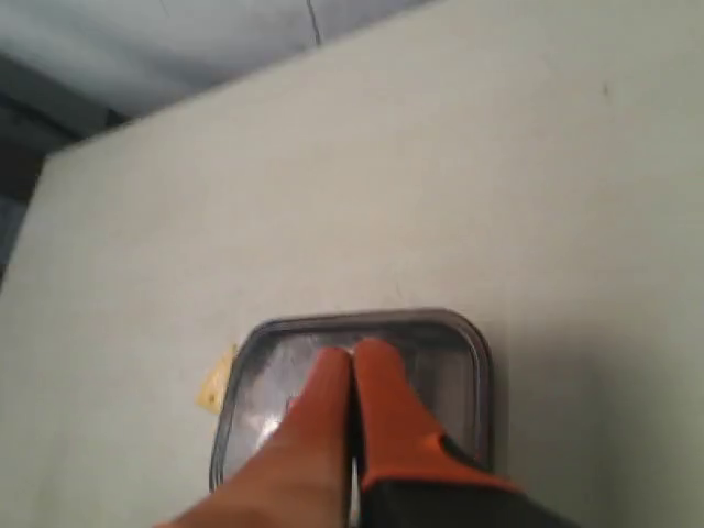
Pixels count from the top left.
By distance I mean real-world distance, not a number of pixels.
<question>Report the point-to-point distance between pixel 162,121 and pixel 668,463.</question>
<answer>about 78.7 cm</answer>
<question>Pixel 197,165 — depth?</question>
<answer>about 75.2 cm</answer>
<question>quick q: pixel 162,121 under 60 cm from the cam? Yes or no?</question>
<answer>no</answer>
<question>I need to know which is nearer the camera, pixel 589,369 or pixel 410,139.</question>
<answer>pixel 589,369</answer>
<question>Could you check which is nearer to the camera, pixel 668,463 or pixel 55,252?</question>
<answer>pixel 668,463</answer>
